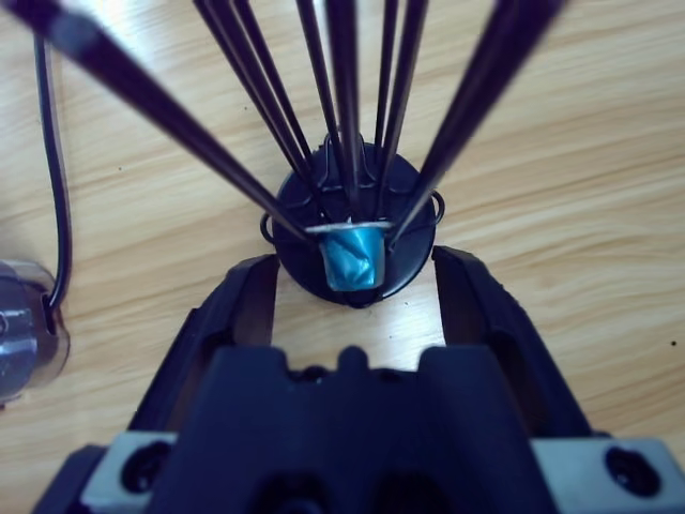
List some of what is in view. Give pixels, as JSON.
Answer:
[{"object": "blue capsule", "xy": [352, 256]}, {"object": "black rack", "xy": [353, 205]}, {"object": "black cable", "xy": [57, 183]}]

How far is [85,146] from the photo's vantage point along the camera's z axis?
23.1 centimetres

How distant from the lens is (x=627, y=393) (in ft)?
0.699

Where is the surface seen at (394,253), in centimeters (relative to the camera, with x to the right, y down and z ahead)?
(2.9, -1.3, 21.4)

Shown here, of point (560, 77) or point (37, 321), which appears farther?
point (560, 77)

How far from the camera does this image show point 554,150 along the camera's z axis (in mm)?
223

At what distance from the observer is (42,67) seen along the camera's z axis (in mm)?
229

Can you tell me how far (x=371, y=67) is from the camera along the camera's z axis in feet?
0.753

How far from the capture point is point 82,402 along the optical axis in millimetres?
222

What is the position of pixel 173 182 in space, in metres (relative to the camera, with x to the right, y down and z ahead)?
(-0.128, -0.064, 0.228)

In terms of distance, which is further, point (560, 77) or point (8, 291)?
point (560, 77)

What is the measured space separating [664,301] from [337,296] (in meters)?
0.227

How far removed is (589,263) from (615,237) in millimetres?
27

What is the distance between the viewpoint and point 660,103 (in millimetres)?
223

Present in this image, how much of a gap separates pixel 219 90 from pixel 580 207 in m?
0.270

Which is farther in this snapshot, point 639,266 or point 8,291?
point 639,266

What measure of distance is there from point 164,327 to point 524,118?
29.5 centimetres

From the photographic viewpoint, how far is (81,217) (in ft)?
0.749
